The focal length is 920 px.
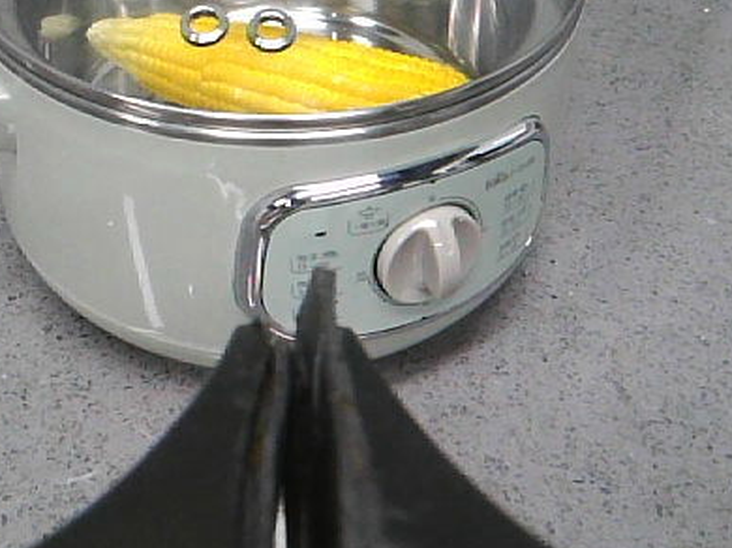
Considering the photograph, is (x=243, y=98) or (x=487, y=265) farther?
(x=243, y=98)

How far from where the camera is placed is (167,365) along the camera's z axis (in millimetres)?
379

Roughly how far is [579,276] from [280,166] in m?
0.20

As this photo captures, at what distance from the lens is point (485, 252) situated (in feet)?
1.09

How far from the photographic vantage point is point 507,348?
1.298 ft

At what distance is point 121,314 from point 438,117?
140mm

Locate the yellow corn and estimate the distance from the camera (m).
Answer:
(274, 70), 0.368 m

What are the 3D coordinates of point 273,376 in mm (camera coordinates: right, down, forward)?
(-11, 12, 113)

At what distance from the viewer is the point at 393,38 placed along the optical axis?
44.0 cm

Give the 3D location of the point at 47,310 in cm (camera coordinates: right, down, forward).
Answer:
(-13.7, 1.6, 39.3)

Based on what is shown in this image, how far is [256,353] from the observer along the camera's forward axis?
113 mm

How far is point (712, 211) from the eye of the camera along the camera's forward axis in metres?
0.46

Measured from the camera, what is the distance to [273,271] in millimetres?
300

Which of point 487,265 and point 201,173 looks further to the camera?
point 487,265

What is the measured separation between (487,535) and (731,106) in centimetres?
50.2

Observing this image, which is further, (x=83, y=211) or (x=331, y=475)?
(x=83, y=211)

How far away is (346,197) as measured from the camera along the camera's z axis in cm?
28.7

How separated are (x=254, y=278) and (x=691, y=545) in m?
0.18
